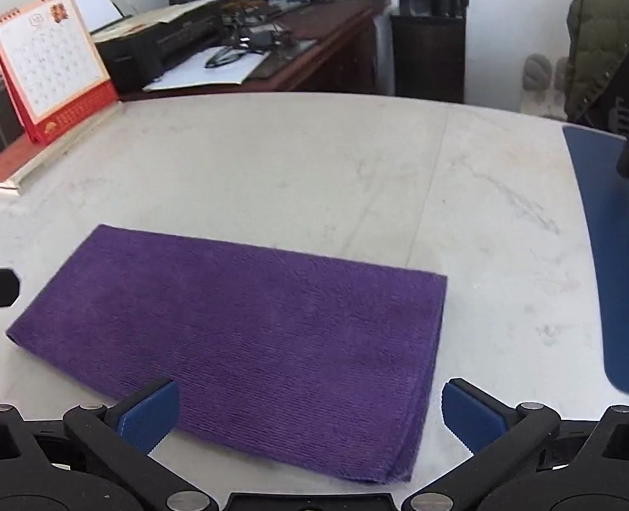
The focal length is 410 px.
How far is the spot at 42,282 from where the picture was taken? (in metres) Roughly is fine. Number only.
0.35
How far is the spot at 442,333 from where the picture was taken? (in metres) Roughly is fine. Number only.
0.26
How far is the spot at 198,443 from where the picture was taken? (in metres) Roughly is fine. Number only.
0.22
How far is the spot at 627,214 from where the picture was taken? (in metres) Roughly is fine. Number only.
0.32
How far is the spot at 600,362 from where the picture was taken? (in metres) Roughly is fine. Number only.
0.22
